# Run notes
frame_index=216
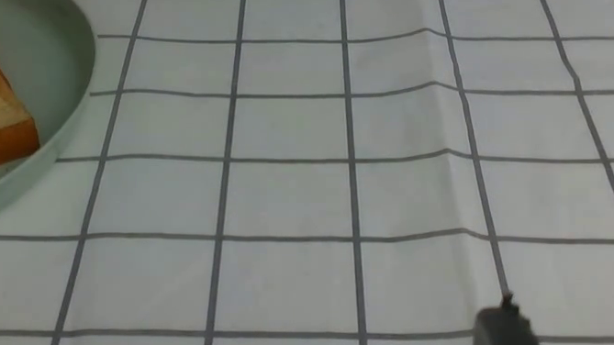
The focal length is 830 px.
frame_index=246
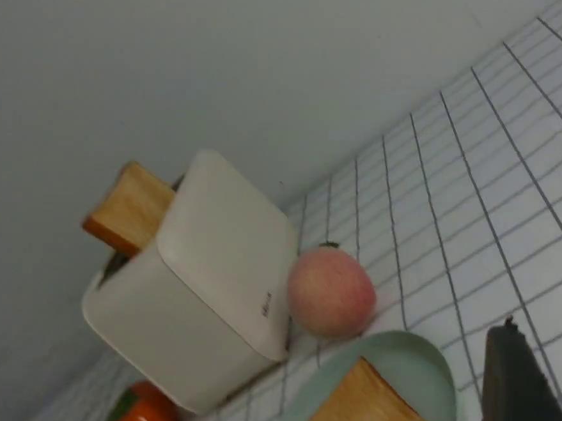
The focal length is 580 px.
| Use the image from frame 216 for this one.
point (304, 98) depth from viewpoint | 337 millimeters |
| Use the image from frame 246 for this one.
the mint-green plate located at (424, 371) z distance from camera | 389 millimeters |
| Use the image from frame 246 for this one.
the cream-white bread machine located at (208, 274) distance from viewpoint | 510 millimeters |
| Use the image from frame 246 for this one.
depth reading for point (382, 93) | 743 millimeters |
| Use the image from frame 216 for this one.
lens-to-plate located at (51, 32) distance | 359 millimeters |
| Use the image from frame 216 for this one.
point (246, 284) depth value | 268 millimeters |
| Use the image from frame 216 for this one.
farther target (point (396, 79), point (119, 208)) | point (396, 79) |
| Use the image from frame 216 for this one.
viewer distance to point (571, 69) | 348 millimeters |
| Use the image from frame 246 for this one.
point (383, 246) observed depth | 561 millimeters |
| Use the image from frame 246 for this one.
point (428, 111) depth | 712 millimeters |
